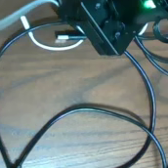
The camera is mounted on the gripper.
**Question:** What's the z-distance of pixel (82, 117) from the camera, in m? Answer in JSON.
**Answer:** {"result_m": 0.377}

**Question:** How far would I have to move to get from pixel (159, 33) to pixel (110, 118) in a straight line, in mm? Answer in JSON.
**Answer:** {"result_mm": 125}

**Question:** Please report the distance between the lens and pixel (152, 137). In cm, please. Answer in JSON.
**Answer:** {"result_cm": 38.9}

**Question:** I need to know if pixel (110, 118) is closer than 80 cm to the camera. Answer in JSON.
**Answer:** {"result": true}

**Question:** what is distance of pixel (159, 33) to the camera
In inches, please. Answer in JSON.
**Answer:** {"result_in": 15.9}

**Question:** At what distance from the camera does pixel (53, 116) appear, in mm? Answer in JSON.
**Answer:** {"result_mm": 369}

